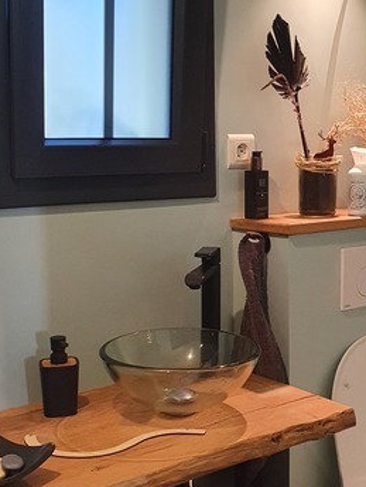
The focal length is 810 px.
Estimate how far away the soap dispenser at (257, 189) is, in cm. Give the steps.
Edges: (257, 150), (256, 220)
Physical size: about 17.1 cm
Size in the image = sqrt((257 - 256)^2 + (220 - 150)^2) = 70 px
Depth = focal length * physical size / size in the image = 810 * 17.1 / 70 = 197.9 cm
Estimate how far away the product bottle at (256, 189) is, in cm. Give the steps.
Edges: (257, 150), (256, 220)
Physical size: about 17.1 cm
Size in the image = sqrt((257 - 256)^2 + (220 - 150)^2) = 70 px
Depth = focal length * physical size / size in the image = 810 * 17.1 / 70 = 197.9 cm
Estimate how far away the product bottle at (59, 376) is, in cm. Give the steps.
Edges: (56, 334), (61, 418)
Physical size: about 16.7 cm
Size in the image = sqrt((61 - 56)^2 + (418 - 334)^2) = 84 px
Depth = focal length * physical size / size in the image = 810 * 16.7 / 84 = 161.0 cm
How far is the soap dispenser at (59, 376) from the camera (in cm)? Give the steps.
Edges: (59, 334), (59, 418)
Physical size: about 16.7 cm
Size in the image = 418 - 334 = 84 px
Depth = focal length * physical size / size in the image = 810 * 16.7 / 84 = 161.0 cm
